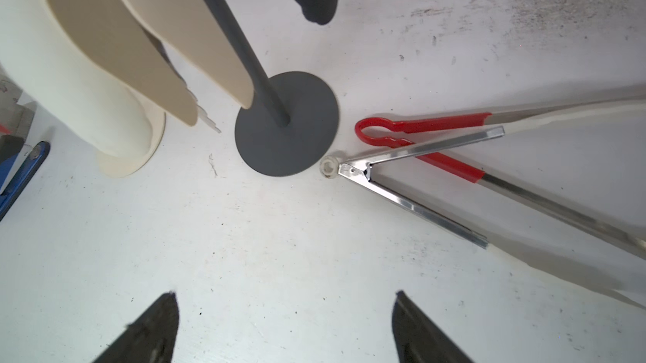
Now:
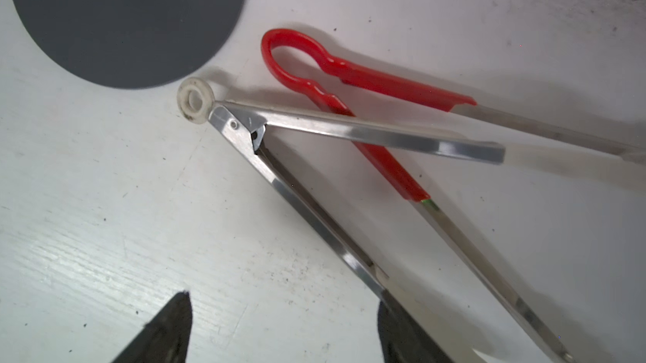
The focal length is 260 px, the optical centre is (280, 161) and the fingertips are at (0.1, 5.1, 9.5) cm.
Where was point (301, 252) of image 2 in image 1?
[417, 238]
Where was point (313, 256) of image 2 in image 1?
[426, 239]
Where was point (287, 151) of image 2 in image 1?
[387, 180]
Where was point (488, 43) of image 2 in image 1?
[493, 80]
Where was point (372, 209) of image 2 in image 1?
[456, 198]
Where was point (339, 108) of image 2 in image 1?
[407, 144]
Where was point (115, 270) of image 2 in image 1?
[305, 274]
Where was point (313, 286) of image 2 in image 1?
[434, 259]
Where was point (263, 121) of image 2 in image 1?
[367, 163]
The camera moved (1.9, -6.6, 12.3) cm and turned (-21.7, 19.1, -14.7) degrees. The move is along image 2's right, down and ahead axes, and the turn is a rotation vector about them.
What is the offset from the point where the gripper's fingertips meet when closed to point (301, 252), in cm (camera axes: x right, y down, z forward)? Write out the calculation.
In image 1: (417, 238)
Lens distortion: small
Without the rotation = (417, 238) rotated by (21.7, -19.1, 14.7) degrees = (307, 152)
Disparity in y = 152 - 252 = -100 px
Pixels from centre = 152 - 161 = -9 px
Depth = (focal length × move down - pixels from centre × move ahead) / disparity = (260 × (-6.6) - (-9) × 12.3) / (-100) = (-1716 - (-110.7)) / (-100) = -1605.3 / (-100) = 16.1 cm
Right of the camera ≈ 1.3 cm
Down from the camera ≈ 5.3 cm
Offset = (right, down, depth) - fingertips = (1.3, 5.3, 16.1) - (0.1, 5.1, 9.5) = (1.2, 0.2, 6.6) cm
Would the fingertips close on that exact spot? no
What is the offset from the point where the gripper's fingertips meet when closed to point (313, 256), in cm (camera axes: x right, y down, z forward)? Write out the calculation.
In image 1: (426, 239)
Lens distortion: small
Without the rotation = (426, 239) rotated by (21.7, -19.1, 14.7) degrees = (314, 155)
Disparity in y = 155 - 256 = -101 px
Pixels from centre = 155 - 161 = -6 px
Depth = (focal length × move down - pixels from centre × move ahead) / disparity = (260 × (-6.6) - (-6) × 12.3) / (-101) = (-1716 - (-73.8)) / (-101) = -1642.2 / (-101) = 16.3 cm
Right of the camera ≈ 2.1 cm
Down from the camera ≈ 5.6 cm
Offset = (right, down, depth) - fingertips = (2.1, 5.6, 16.3) - (0.1, 5.1, 9.5) = (2.0, 0.5, 6.8) cm
Would the fingertips close on that exact spot? no
